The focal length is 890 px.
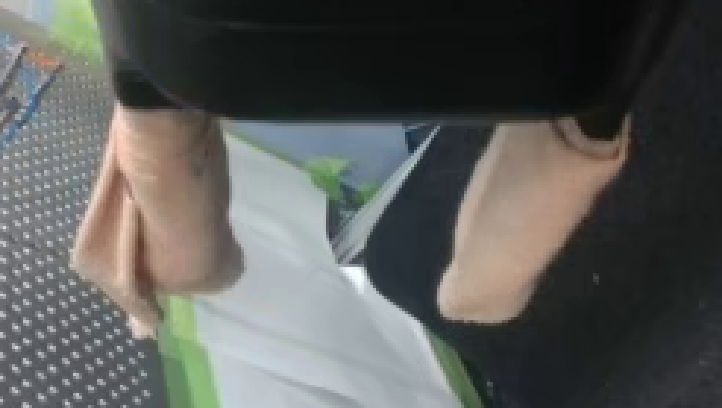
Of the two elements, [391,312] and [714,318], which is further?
[391,312]

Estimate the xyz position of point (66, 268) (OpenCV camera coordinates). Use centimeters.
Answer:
(-25.5, 5.6, 75.8)

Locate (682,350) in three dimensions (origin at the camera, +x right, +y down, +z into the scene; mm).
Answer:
(305, 140, 877)

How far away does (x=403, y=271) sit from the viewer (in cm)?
118.1

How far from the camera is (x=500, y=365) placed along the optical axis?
1175 mm

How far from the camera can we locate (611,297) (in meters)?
1.082

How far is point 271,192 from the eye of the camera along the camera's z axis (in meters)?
1.167

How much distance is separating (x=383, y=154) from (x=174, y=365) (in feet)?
2.583

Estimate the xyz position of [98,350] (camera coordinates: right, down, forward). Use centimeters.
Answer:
(-21.2, 11.9, 70.9)

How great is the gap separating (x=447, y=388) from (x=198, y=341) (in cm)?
38.3

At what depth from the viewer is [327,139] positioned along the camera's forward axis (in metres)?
1.399

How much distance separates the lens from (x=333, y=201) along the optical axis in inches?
50.58

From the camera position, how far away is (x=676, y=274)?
104.1cm

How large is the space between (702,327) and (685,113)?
27.0 centimetres

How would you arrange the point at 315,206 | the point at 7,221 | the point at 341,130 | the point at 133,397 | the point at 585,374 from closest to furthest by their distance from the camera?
the point at 133,397 < the point at 7,221 < the point at 585,374 < the point at 315,206 < the point at 341,130

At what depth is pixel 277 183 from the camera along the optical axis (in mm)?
1199

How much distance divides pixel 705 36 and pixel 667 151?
131 mm

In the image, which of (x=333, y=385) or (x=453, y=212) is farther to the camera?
(x=453, y=212)

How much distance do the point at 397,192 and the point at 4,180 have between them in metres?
0.529

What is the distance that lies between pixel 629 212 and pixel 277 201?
430mm

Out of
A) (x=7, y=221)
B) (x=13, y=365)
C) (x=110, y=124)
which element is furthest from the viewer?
(x=110, y=124)

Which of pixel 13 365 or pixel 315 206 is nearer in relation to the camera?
pixel 13 365

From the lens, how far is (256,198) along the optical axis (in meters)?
1.121
